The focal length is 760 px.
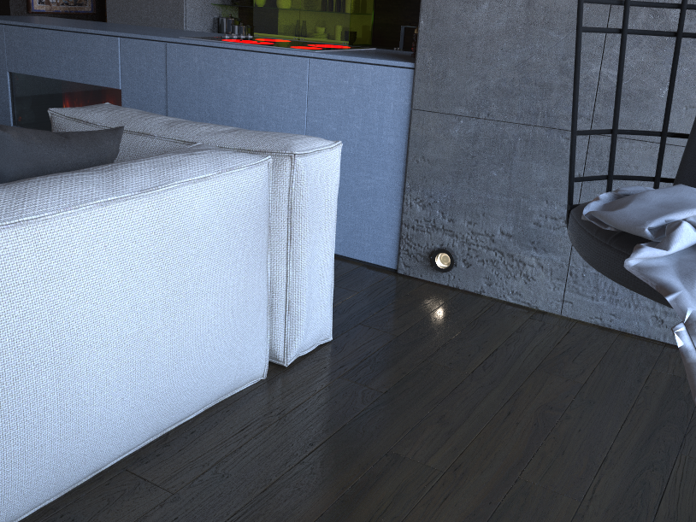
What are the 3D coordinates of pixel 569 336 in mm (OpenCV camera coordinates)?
(758, 258, 2618)

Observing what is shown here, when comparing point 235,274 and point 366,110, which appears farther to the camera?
point 366,110

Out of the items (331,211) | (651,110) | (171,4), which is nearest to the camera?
(331,211)

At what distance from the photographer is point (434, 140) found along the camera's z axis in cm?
286

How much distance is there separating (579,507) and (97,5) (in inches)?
289

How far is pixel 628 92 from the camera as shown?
2.46 meters

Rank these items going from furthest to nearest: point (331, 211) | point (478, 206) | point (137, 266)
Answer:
point (478, 206)
point (331, 211)
point (137, 266)

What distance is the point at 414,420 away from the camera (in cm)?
203

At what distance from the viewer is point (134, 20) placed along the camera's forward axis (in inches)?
260

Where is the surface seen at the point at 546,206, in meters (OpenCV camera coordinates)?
(0.71, -0.19, 2.70)

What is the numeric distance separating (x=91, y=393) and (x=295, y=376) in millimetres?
761

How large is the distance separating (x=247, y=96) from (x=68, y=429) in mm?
2047

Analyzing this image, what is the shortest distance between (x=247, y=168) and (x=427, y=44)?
1.15m

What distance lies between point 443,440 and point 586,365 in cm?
70

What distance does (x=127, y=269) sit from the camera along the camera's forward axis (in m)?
1.60

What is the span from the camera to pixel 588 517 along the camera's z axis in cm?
169

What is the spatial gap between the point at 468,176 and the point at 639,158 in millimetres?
609

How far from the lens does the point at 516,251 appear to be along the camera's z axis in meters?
2.80

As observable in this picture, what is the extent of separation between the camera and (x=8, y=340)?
138cm

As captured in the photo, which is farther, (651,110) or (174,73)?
(174,73)

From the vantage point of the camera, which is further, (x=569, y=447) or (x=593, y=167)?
(x=593, y=167)

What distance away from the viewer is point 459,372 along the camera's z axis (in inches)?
90.9

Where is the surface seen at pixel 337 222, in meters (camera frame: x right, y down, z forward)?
(-0.05, -0.16, 3.20)
